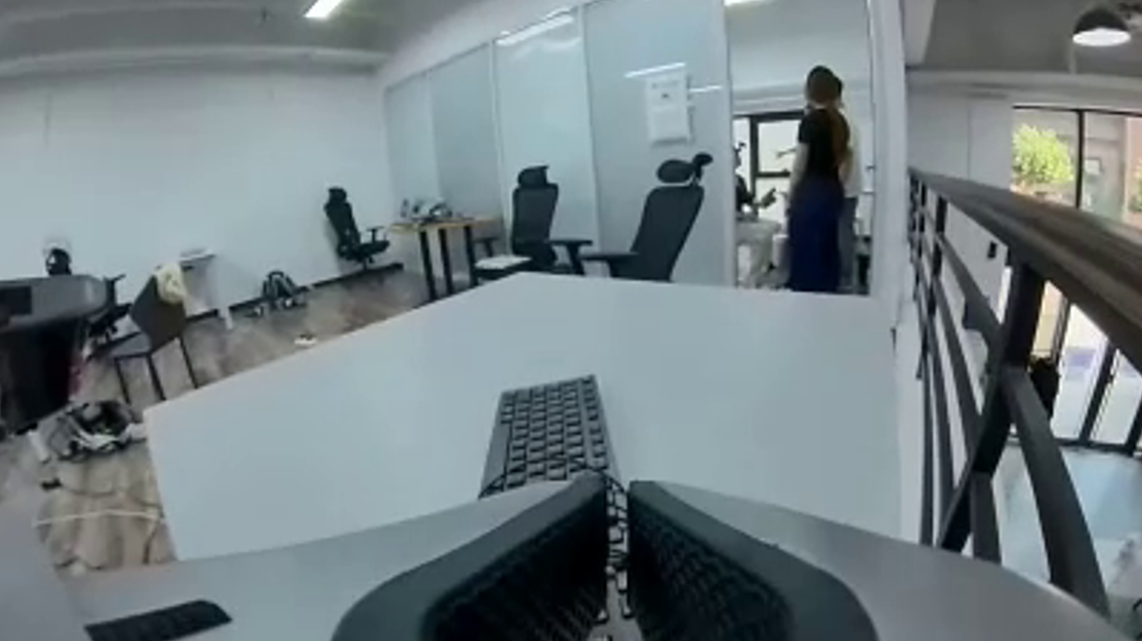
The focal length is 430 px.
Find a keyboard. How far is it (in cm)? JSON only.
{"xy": [545, 433], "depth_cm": 43.8}
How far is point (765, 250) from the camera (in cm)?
311.5
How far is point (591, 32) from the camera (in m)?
3.093
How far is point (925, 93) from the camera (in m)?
4.179
